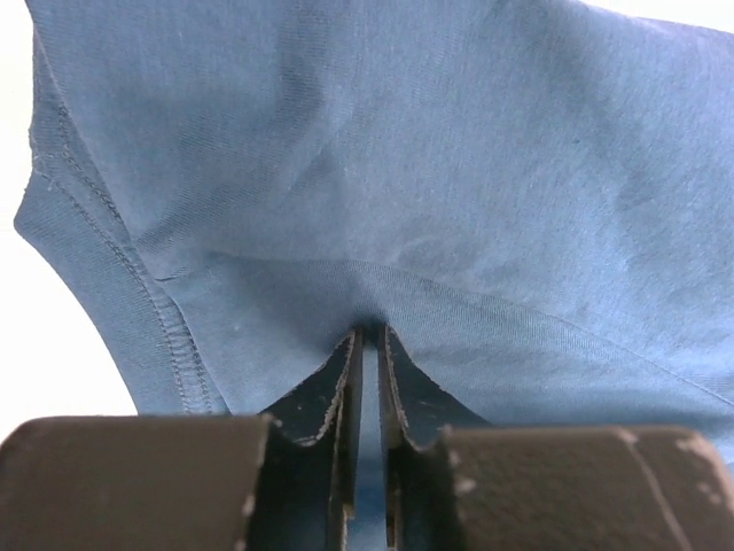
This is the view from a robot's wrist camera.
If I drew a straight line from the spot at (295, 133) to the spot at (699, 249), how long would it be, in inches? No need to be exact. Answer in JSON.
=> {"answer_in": 5}
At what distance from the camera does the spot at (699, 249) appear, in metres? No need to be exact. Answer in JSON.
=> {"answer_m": 0.14}
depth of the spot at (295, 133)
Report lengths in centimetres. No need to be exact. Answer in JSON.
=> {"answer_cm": 12}
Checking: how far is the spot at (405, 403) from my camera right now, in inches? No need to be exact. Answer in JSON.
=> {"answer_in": 3}
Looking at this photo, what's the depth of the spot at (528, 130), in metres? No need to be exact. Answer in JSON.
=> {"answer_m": 0.12}
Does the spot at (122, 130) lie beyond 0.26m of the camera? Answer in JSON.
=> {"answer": false}
